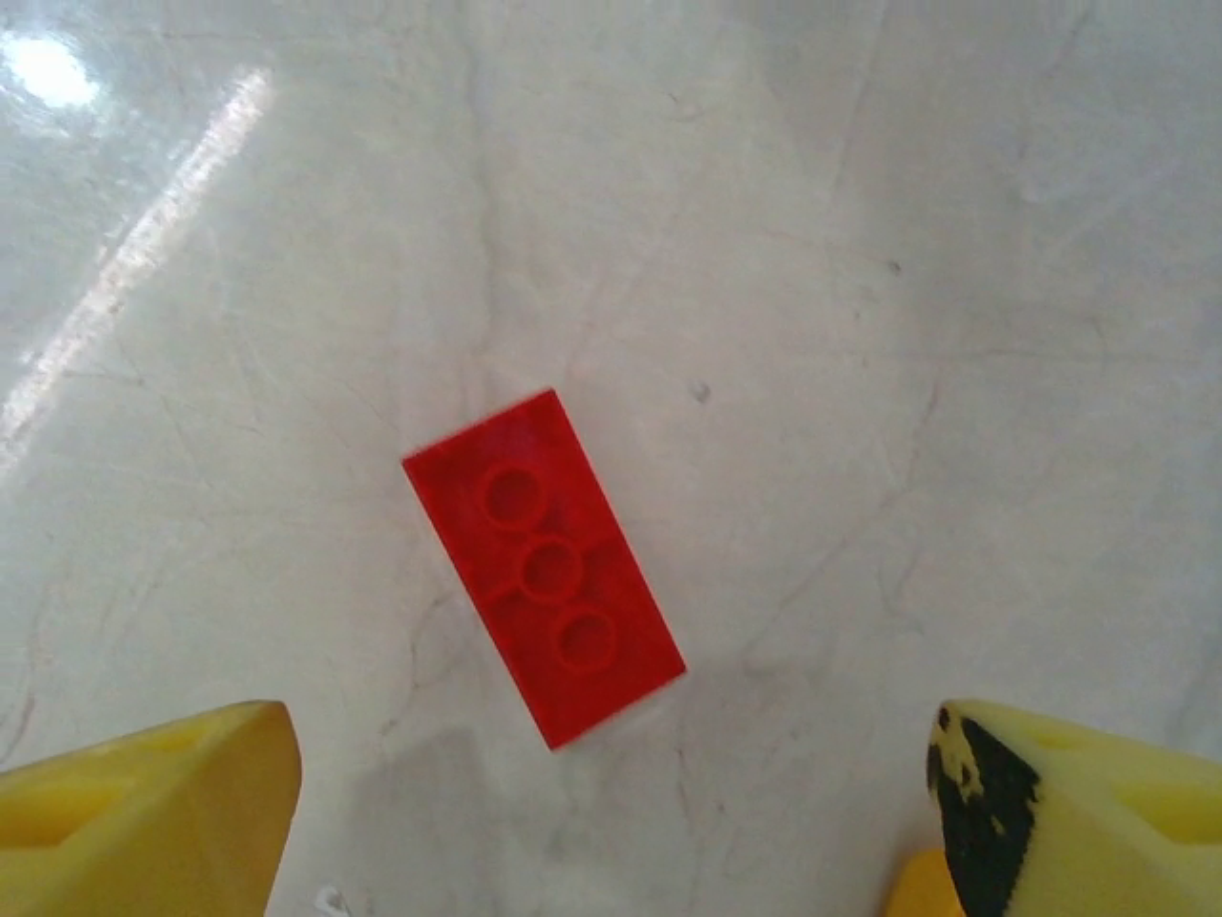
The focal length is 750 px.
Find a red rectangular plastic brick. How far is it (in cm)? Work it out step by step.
Pixel: (545, 566)
Edges: (476, 423), (620, 712)
Span in pixels = sqrt((620 - 476)^2 + (712 - 423)^2) = 323 px
Physical span ≈ 6.3 cm
Depth = focal length * physical span / span in pixels = 750 * 6.3 / 323 = 14.6 cm
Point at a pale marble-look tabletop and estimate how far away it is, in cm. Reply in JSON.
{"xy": [917, 287], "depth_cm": 18.9}
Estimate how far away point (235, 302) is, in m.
0.149
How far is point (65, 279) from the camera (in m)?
0.141
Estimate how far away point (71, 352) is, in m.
0.142
